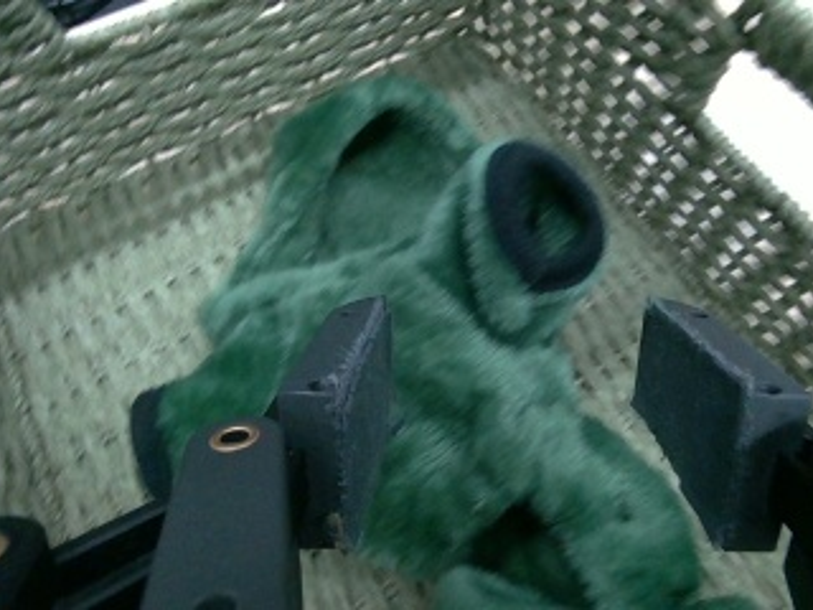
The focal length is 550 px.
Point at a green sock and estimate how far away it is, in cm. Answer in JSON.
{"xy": [463, 382], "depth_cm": 15.2}
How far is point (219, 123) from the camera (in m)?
0.260
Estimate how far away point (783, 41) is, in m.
0.143
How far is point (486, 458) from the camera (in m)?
0.152
